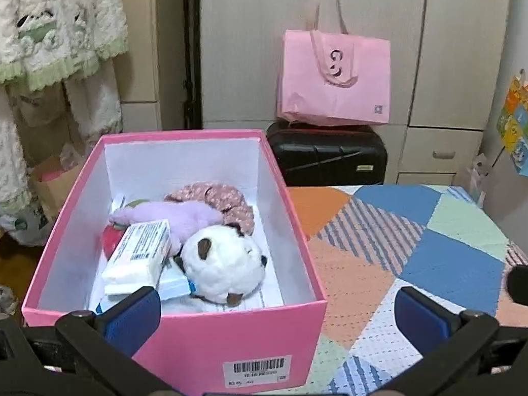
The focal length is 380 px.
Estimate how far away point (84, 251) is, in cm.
33.6
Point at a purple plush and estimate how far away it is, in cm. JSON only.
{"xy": [186, 217], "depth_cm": 37.8}
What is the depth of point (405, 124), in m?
1.23
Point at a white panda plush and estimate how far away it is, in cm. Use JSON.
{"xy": [222, 261], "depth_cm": 32.8}
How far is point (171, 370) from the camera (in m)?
0.24
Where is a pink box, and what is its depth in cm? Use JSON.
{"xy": [188, 350], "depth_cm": 23.2}
